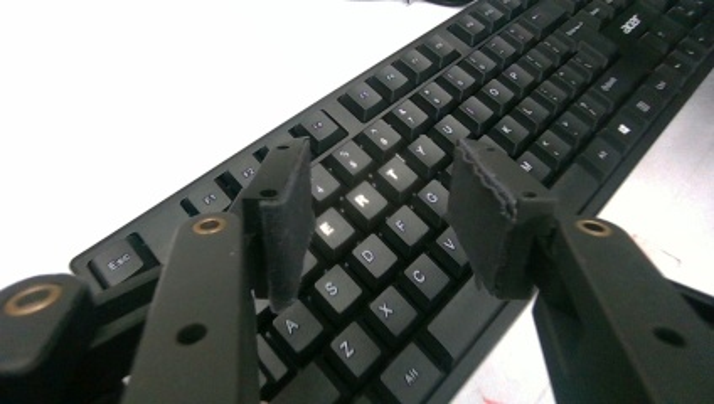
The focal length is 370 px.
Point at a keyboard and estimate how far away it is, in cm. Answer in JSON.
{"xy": [554, 79], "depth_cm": 19.5}
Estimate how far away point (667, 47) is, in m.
0.221
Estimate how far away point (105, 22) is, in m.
0.210
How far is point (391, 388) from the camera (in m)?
0.121
